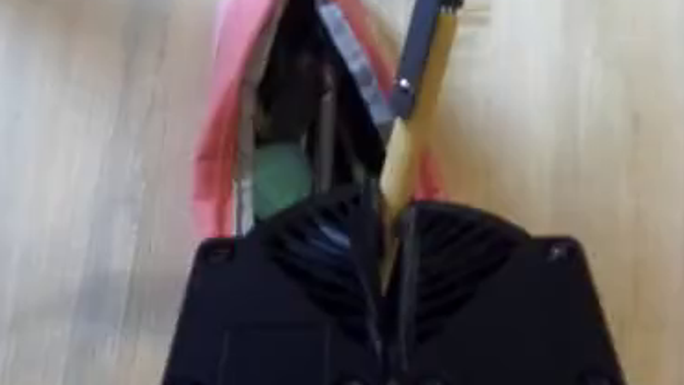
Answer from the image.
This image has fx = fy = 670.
How much farther off is point (x=142, y=275) than point (x=262, y=13)? -> 6.7 centimeters
Quick sanity check: point (x=622, y=277) more than 77 centimeters out from the camera? -> no
Please tell me the depth of point (x=13, y=209) as seen from the camera. -> 34.5 centimeters
Work out how far point (x=622, y=277) is from point (x=142, y=275). -> 27.4 centimeters
Report the depth value at point (x=677, y=229). -> 41.1 centimeters
